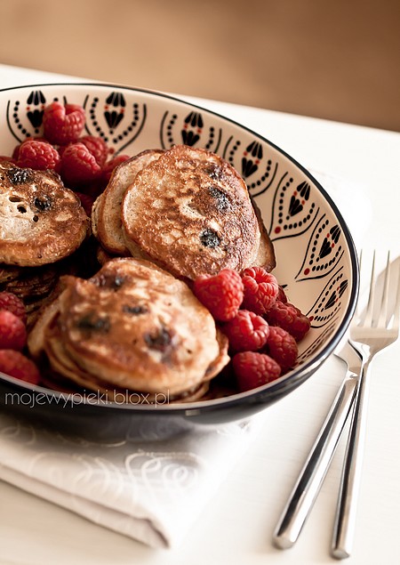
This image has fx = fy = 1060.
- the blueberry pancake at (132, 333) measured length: 0.08 meters.
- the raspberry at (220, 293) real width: 0.02 meters.
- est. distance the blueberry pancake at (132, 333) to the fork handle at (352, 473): 0.13 meters.
